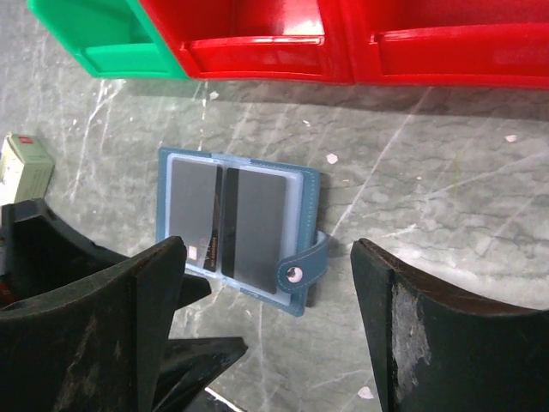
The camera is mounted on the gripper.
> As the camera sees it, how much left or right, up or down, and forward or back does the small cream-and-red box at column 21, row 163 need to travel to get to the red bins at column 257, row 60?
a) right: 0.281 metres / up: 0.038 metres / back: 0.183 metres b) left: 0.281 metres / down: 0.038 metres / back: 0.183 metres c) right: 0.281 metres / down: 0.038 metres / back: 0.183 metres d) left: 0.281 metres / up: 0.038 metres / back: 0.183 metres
a
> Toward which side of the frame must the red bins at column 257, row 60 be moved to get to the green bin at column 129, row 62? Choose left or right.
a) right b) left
b
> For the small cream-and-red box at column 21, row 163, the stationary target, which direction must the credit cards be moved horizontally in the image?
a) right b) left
b
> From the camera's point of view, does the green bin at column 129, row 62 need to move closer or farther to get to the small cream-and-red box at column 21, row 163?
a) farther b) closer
a
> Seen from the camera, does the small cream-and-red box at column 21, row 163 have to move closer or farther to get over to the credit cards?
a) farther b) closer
b
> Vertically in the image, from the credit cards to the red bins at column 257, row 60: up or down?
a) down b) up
b
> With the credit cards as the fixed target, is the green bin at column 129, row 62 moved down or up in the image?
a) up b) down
b
